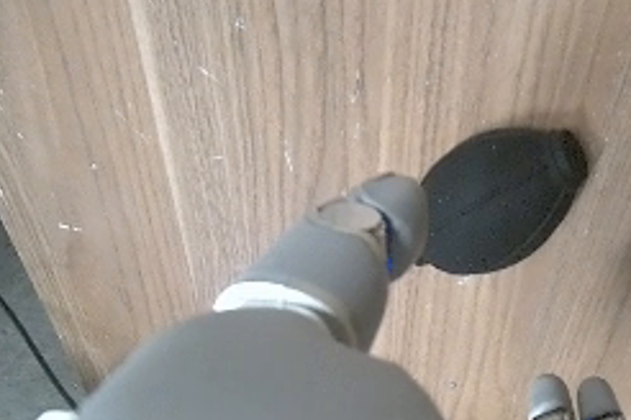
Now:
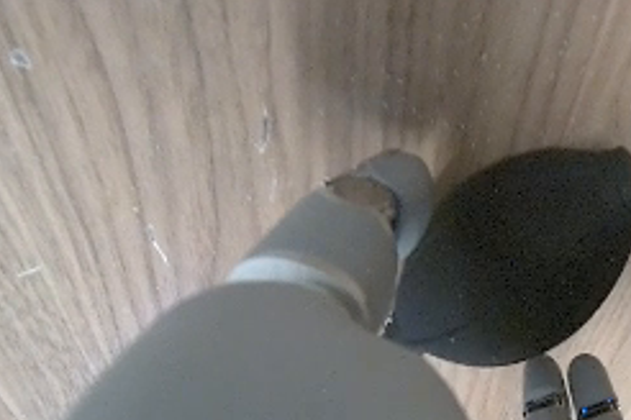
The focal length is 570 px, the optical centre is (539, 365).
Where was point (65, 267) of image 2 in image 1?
[237, 160]
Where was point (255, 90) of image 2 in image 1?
[353, 60]
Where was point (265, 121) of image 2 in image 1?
[357, 82]
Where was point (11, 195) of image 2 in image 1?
[220, 104]
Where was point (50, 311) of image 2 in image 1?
[223, 190]
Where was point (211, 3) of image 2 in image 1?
[336, 4]
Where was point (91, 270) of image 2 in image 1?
[250, 165]
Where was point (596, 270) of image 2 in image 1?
[535, 208]
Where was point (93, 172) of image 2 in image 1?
[262, 98]
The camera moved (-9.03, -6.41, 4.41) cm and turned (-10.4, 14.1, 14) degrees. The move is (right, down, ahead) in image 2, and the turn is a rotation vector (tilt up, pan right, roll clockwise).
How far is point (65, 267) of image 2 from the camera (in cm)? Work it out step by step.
In image 1: (237, 160)
Lens distortion: small, but non-square pixels can throw off triangulation
Depth by eye ≈ 17.0 cm
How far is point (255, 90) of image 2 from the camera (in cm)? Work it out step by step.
In image 1: (353, 60)
Lens distortion: small, but non-square pixels can throw off triangulation
Depth by eye ≈ 14.3 cm
